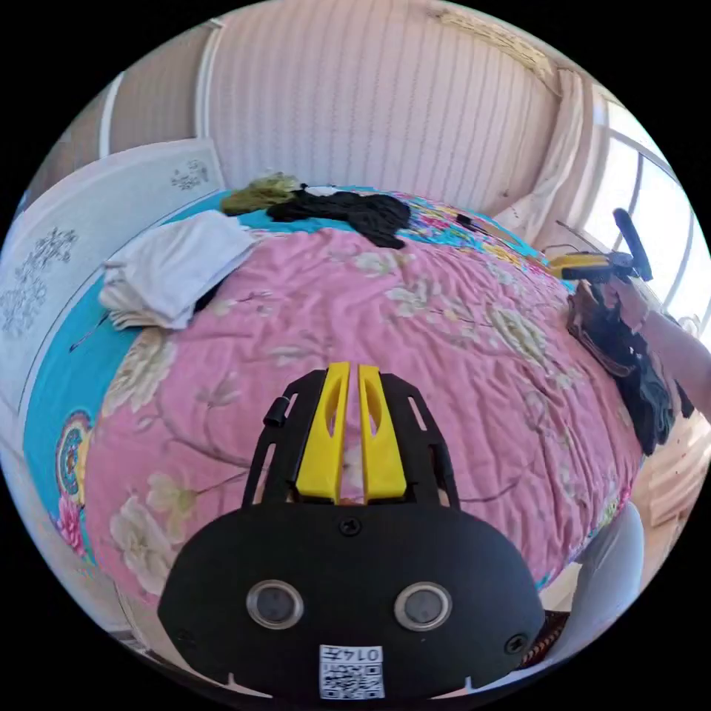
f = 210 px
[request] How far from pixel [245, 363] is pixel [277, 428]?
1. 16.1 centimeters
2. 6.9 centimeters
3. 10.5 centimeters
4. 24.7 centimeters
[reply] 4
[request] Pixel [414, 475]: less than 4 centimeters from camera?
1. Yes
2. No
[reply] 2
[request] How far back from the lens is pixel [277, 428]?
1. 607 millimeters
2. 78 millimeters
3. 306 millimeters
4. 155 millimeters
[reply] 2
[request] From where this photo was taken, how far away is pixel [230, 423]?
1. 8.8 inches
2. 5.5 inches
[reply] 1
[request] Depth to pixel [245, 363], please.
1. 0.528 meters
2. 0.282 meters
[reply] 2
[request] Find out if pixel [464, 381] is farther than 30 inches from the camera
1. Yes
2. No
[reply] 2
